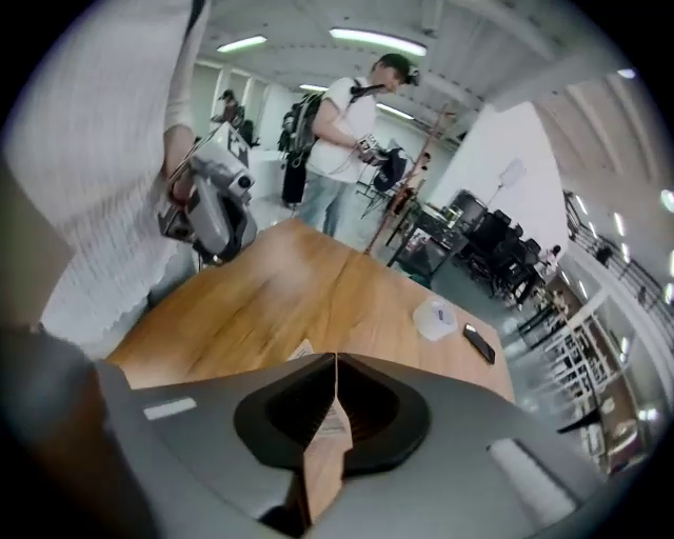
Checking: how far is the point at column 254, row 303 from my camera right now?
29.2 cm.

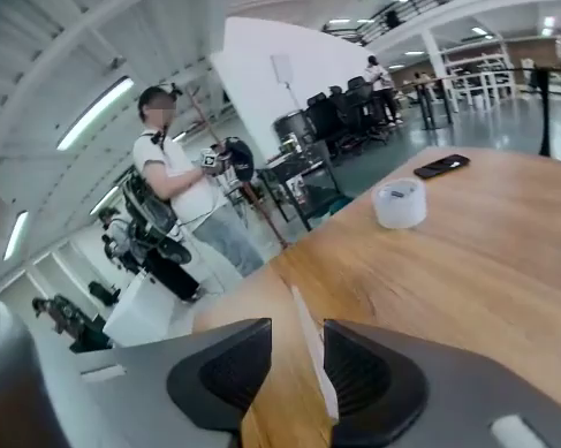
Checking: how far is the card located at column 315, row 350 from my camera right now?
20.3 cm.

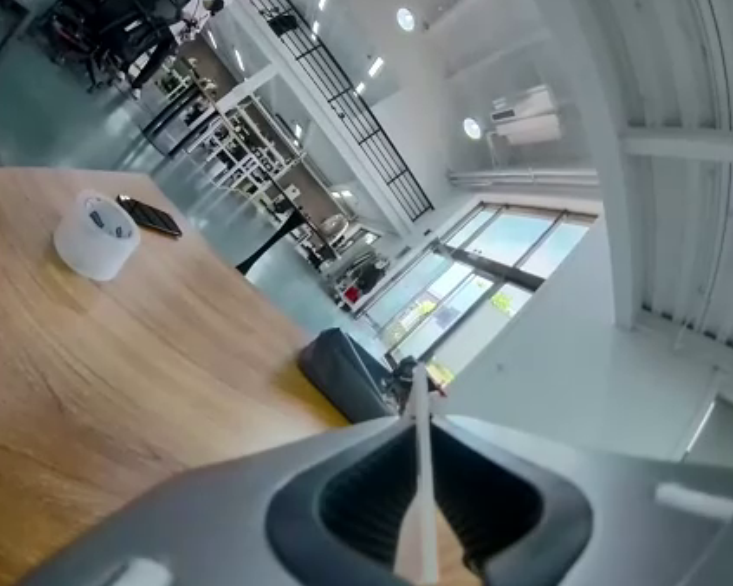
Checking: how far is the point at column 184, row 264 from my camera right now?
51.7 cm.

